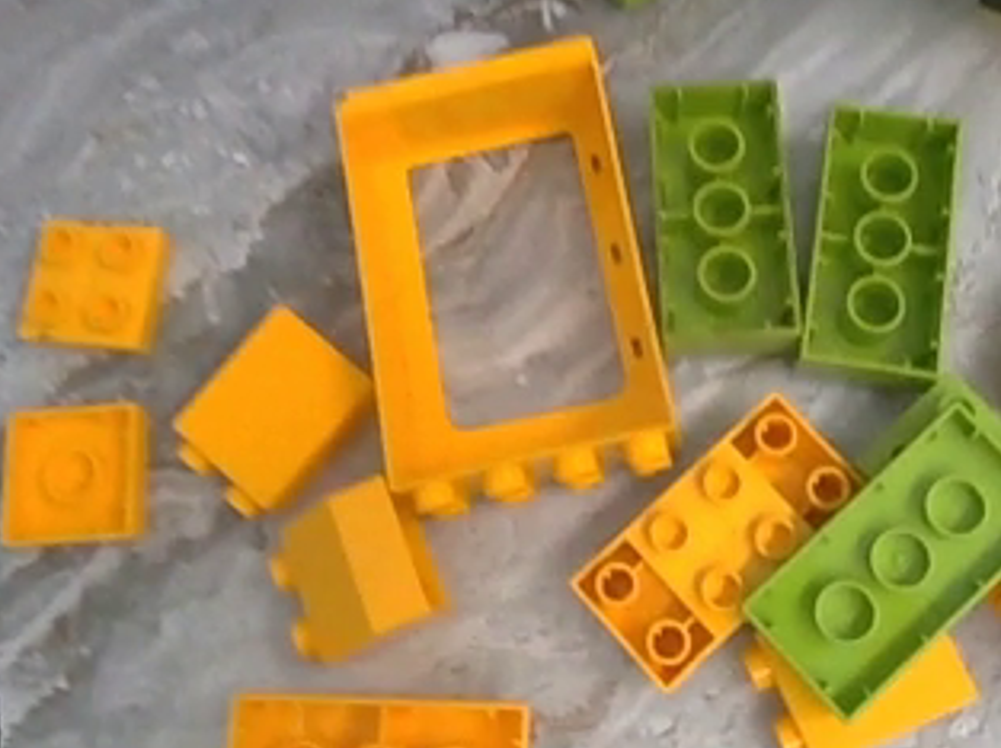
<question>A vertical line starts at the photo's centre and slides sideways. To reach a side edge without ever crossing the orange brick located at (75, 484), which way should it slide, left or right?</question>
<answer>right</answer>
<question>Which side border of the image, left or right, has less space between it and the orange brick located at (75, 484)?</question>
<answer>left</answer>
